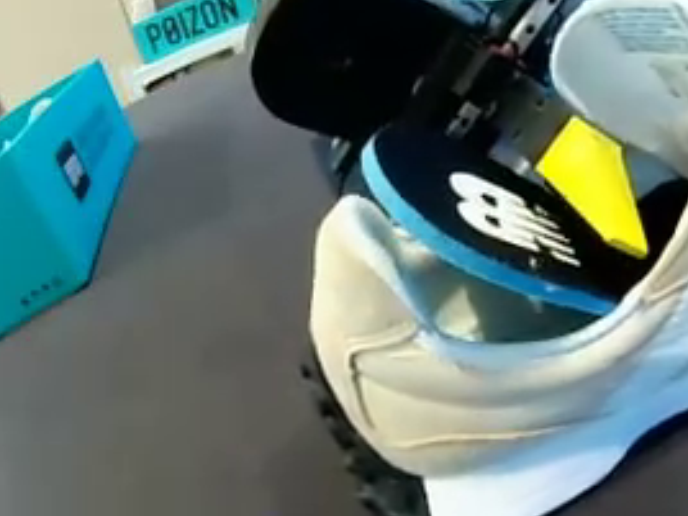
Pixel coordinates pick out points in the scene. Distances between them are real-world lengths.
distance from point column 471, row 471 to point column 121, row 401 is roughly 23 centimetres
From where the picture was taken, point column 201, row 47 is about 163 centimetres away.
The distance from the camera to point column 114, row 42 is 223 centimetres.
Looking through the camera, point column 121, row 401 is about 31 centimetres away.
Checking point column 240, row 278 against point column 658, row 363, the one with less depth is point column 658, row 363.
